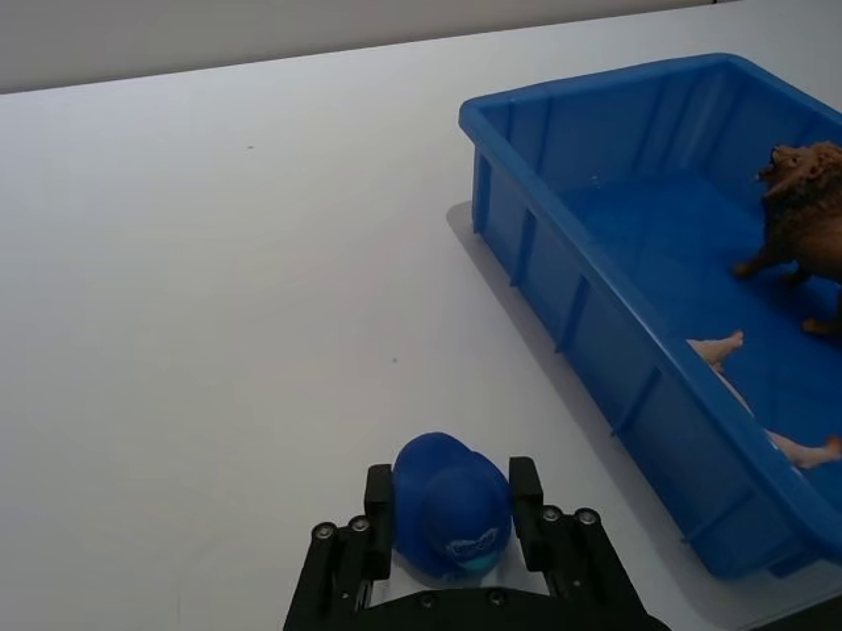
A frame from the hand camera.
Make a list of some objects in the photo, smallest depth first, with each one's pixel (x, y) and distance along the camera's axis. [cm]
brown lion figurine: [801, 203]; 22.5 cm
blue plastic bin: [621, 204]; 30.2 cm

